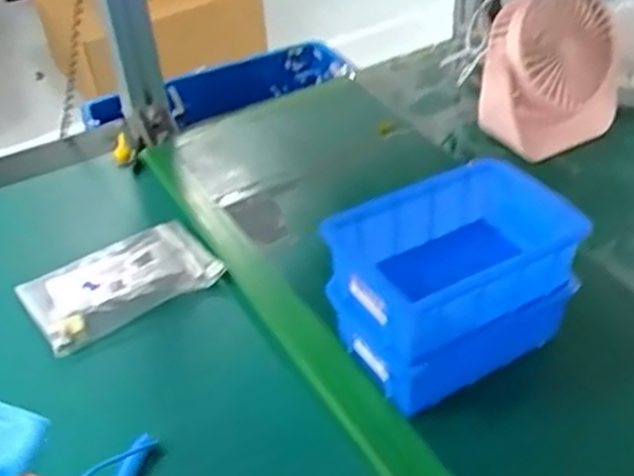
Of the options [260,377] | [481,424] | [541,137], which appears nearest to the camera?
[481,424]

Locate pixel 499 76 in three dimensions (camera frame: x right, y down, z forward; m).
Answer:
(0.157, -0.139, 0.636)

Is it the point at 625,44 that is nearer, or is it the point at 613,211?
the point at 613,211

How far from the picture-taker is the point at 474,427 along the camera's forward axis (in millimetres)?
541

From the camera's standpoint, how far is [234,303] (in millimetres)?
583

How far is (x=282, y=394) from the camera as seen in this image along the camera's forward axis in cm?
60.4

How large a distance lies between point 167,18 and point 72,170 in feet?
4.31

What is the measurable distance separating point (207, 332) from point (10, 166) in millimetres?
287

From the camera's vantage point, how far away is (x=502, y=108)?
2.111ft

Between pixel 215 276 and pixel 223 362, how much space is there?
6.9 cm

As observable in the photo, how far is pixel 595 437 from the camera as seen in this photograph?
1.829ft

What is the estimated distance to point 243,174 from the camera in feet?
2.27

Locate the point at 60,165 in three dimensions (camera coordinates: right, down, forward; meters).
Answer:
(-0.251, -0.070, 0.716)

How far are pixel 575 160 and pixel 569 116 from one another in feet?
0.15

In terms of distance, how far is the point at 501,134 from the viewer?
654 mm

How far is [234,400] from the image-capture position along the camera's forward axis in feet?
1.96

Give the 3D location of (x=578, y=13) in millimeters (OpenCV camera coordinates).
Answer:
(225, -193, 637)

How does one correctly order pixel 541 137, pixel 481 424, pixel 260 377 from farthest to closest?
pixel 541 137
pixel 260 377
pixel 481 424

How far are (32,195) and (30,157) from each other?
0.166 ft

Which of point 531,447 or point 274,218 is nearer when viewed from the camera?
point 531,447

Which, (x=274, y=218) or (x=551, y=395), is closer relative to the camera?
(x=551, y=395)

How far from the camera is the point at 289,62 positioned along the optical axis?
1231 millimetres

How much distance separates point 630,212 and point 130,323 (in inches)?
16.52
